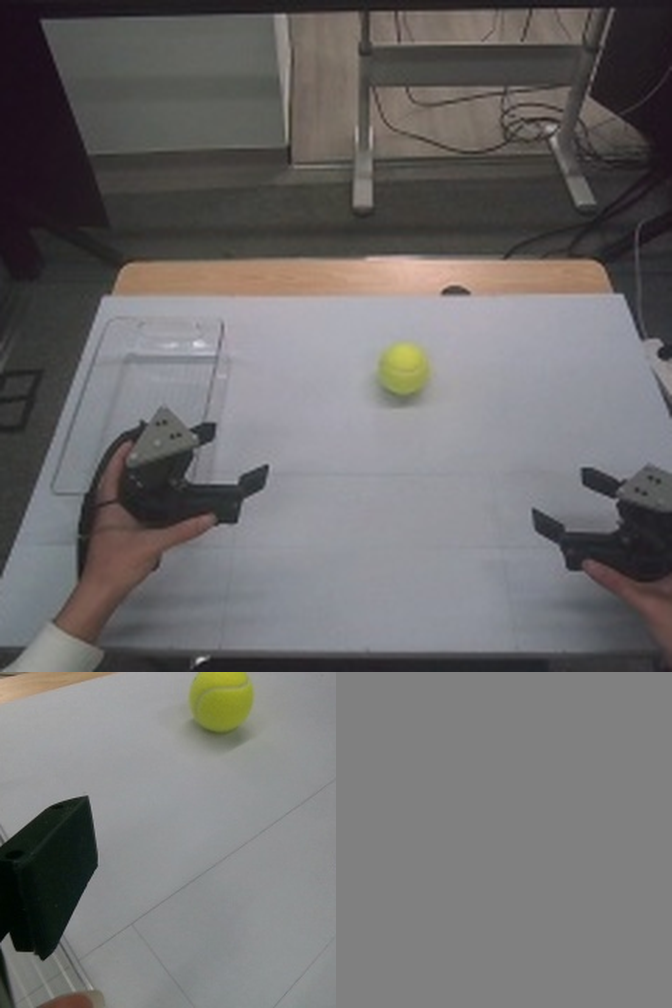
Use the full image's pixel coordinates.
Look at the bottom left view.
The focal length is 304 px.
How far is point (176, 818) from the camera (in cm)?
24.8
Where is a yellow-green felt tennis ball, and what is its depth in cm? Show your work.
Position in the image: (221, 700)
Endpoints: (189, 702), (252, 702)
Span in pixels = 252 - 189 = 63 px
Actual span: about 6.3 cm
Distance from the camera = focal length * actual span / span in pixels = 304 * 6.3 / 63 = 30.4 cm
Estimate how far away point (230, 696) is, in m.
0.288
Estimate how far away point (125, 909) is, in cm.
19.4
